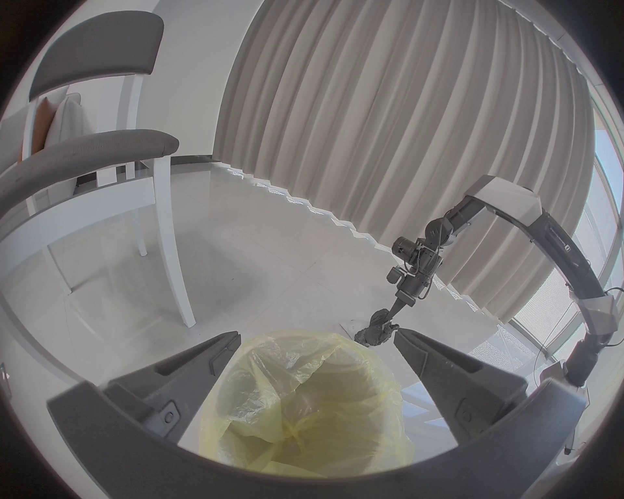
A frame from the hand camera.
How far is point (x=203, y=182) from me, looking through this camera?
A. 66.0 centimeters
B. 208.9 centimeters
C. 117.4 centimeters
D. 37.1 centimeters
C.
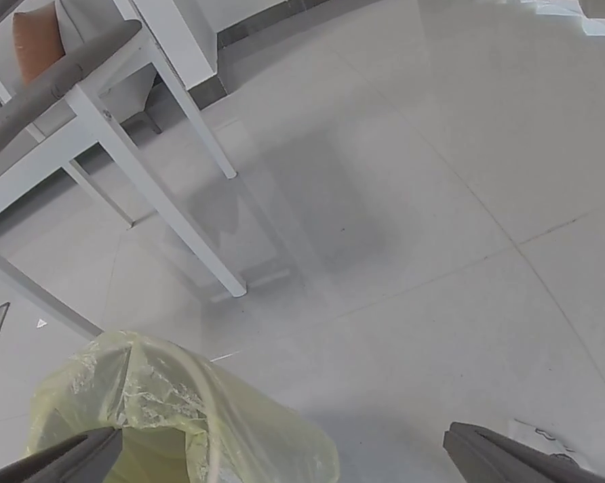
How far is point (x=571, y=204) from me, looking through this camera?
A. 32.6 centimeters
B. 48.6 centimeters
B.
